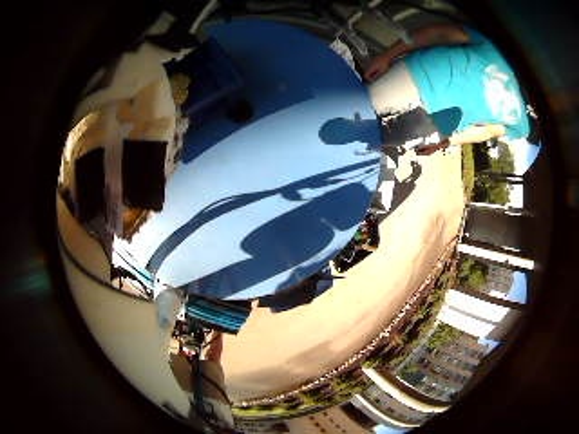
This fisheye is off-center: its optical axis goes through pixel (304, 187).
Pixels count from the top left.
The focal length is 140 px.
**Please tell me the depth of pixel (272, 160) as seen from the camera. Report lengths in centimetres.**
34.4cm.

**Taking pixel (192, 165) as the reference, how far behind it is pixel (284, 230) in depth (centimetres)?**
11.0cm.

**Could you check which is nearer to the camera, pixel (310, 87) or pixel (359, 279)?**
Pixel (310, 87).

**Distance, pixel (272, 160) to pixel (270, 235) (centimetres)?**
20.3cm.

